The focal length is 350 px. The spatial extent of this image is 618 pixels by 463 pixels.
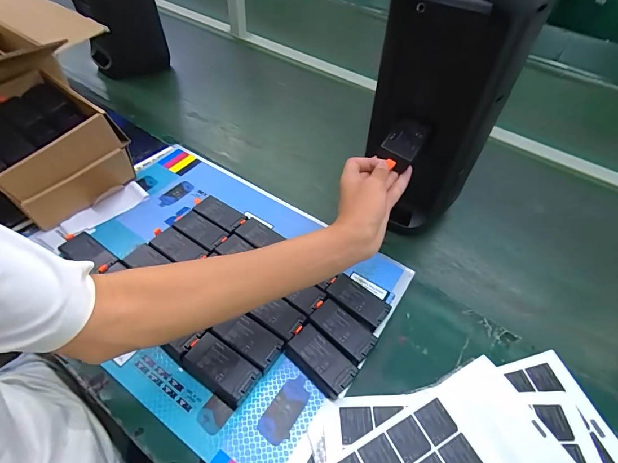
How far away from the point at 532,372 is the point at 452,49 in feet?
1.385

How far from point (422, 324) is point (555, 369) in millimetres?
178

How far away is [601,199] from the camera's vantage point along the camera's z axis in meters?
0.717

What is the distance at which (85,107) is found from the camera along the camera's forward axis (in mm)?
538

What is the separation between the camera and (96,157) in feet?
1.798

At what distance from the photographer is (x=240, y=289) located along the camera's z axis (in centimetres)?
34.9

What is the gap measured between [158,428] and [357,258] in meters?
0.295

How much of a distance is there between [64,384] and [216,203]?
330 millimetres

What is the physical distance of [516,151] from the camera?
72.3 centimetres

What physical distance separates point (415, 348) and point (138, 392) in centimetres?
35.5

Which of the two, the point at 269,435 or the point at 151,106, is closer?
the point at 269,435

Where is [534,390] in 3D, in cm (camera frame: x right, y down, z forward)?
(29.0, 20.4, 44.3)

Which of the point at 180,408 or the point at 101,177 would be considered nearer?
the point at 180,408

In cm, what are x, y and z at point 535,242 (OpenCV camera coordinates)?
(40.5, 2.0, 61.6)

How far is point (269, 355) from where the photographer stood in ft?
1.402

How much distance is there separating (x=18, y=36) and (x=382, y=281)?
82.8 cm

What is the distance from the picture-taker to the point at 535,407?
1.399ft

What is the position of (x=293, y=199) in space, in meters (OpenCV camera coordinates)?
(-0.029, -0.061, 0.648)

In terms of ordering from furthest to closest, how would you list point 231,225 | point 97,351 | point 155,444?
point 231,225, point 155,444, point 97,351

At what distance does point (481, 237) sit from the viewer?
1.960ft

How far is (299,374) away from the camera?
43.9 centimetres

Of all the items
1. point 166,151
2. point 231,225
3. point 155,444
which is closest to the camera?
point 155,444

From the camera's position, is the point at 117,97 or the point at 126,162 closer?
the point at 126,162
